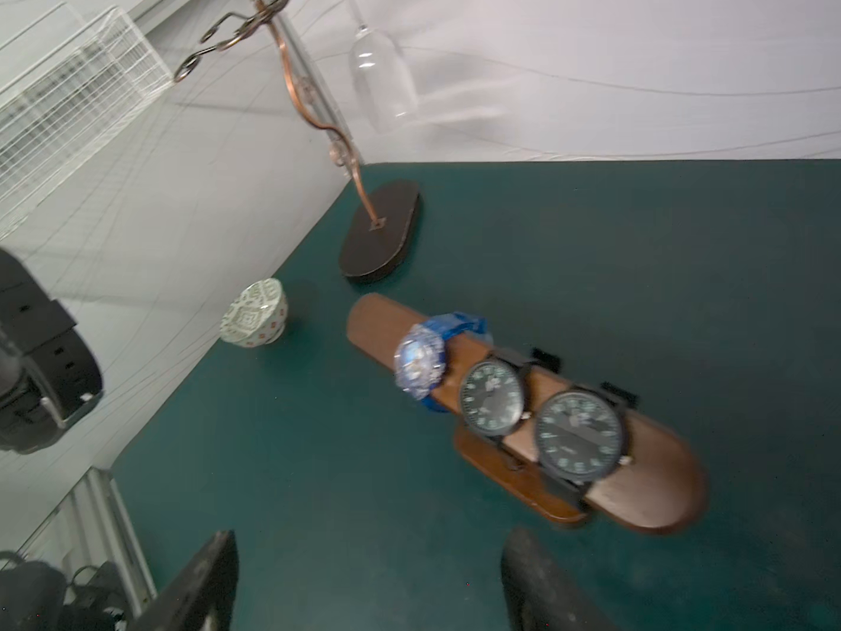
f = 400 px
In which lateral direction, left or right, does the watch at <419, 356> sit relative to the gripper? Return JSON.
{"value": "right"}
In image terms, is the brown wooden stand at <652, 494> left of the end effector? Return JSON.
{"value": false}
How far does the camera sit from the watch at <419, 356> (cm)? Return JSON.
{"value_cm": 25.3}
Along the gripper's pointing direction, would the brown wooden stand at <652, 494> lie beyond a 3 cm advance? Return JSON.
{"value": true}
